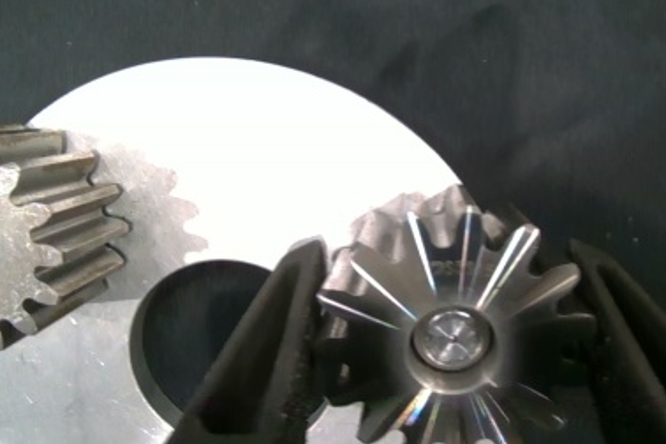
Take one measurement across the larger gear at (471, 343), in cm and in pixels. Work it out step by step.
Physical span ≈ 4.4 cm
Edge pixels: (330, 276), (554, 383)
Span in the image = √((554 - 330)² + (383 - 276)²) = 248 px
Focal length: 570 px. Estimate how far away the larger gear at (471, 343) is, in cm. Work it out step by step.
Depth = focal length · physical span / span in the image = 570 · 4.4 / 248 = 10.1 cm
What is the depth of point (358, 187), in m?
0.12
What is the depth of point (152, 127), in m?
0.12
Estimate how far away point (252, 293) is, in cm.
14.1
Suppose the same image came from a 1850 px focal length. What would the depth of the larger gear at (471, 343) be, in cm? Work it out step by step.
Depth = focal length · physical span / span in the image = 1850 · 4.4 / 248 = 32.8 cm
